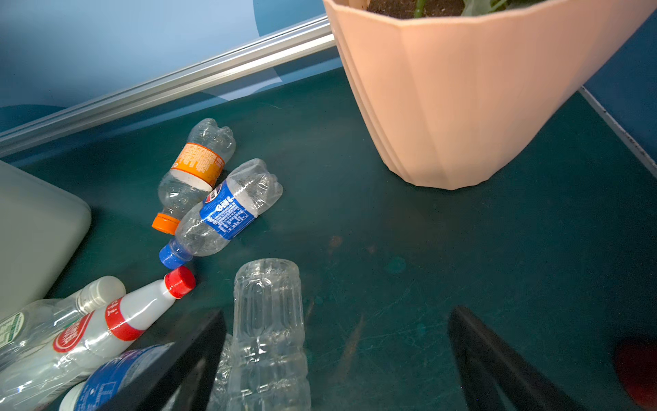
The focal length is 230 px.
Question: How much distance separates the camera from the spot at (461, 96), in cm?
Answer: roughly 12.8 centimeters

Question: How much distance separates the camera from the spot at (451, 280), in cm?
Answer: roughly 21.2 centimeters

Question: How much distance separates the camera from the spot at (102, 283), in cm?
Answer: roughly 28.4 centimeters

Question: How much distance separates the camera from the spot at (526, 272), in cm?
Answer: roughly 20.0 centimeters

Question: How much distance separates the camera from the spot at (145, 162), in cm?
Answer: roughly 43.6 centimeters

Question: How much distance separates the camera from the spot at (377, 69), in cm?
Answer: roughly 14.1 centimeters

